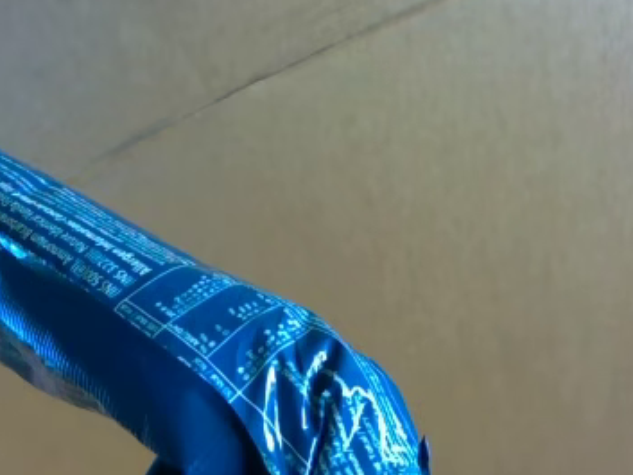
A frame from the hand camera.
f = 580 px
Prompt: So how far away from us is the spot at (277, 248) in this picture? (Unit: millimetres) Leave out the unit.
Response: 317

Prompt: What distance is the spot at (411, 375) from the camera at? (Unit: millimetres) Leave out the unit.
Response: 384

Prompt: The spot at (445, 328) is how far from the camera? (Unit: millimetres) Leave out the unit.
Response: 369

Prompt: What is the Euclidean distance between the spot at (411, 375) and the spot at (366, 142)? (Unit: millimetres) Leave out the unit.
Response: 165

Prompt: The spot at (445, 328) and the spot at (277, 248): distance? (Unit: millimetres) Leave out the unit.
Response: 124

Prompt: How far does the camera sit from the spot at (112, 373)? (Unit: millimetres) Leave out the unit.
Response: 79

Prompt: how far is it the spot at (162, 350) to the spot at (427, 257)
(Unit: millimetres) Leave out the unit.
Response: 276

